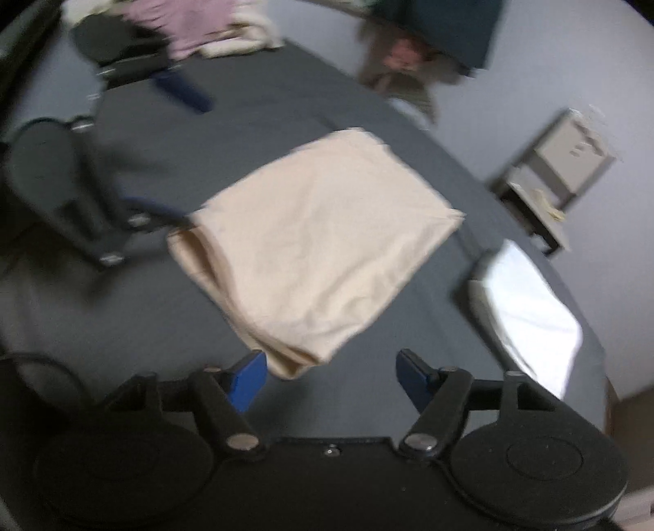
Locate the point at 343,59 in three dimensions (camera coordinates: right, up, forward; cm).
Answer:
(5.8, 116.3, 124.0)

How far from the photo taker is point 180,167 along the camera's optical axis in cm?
25.7

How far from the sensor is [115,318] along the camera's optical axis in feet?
0.55

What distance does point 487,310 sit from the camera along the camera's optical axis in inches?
11.47

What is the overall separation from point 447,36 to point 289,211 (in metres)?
1.29

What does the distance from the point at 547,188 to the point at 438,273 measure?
4.982 ft

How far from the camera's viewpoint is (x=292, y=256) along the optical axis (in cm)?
26.4

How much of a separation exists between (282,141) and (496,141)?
1563 mm

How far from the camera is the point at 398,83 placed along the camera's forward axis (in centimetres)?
139.1

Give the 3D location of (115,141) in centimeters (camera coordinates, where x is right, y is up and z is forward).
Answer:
(-23.3, 15.7, 24.0)

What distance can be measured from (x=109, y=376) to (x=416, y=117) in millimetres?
1562

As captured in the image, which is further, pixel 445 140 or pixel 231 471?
pixel 445 140

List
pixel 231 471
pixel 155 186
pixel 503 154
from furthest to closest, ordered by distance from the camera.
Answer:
pixel 503 154, pixel 155 186, pixel 231 471

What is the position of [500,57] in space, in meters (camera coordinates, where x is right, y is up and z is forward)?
(0.884, 1.210, 1.075)

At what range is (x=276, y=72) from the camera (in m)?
0.46

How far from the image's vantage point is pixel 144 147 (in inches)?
9.87

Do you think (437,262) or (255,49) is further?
(255,49)

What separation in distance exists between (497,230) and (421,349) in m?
0.35

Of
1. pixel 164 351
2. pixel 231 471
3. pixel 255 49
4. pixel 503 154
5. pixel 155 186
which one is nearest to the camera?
pixel 231 471

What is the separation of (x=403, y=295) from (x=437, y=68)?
5.432ft

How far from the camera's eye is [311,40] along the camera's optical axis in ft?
3.18

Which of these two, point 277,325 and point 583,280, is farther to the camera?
point 583,280

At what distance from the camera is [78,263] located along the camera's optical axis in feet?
0.55
